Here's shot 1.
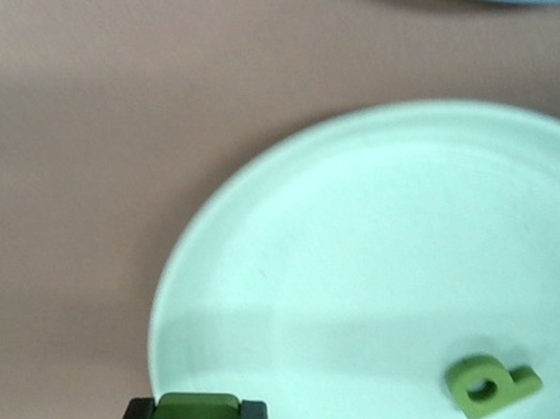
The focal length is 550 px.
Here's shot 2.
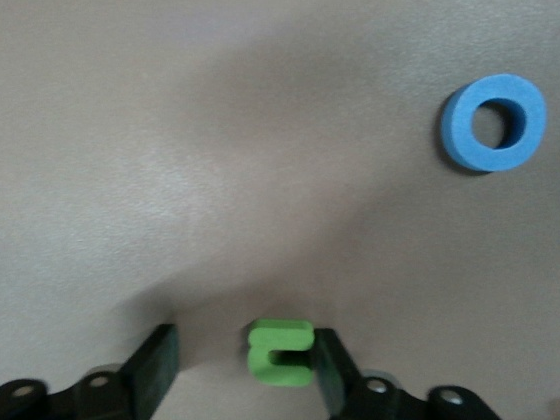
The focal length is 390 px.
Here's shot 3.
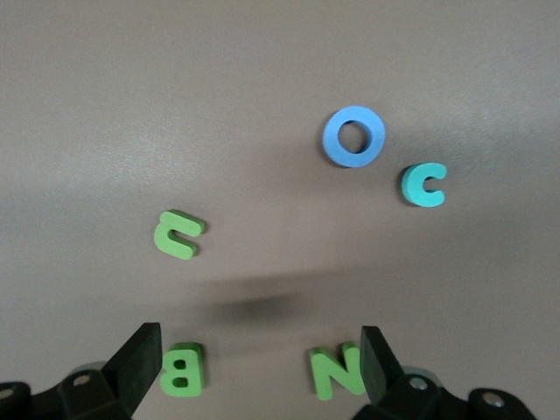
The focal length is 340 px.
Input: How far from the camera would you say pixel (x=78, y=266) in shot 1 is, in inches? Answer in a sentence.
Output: The distance between the camera and pixel (x=78, y=266) in shot 1 comes out to 8.8 in.
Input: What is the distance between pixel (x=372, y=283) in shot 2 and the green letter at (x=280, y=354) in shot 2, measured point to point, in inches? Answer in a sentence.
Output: From pixel (x=372, y=283) in shot 2 to the green letter at (x=280, y=354) in shot 2 it is 1.8 in.
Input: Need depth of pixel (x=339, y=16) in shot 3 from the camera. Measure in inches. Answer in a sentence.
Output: Seen from the camera, pixel (x=339, y=16) in shot 3 lies at a depth of 7.2 in.
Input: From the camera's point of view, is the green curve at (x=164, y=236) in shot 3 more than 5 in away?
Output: Yes
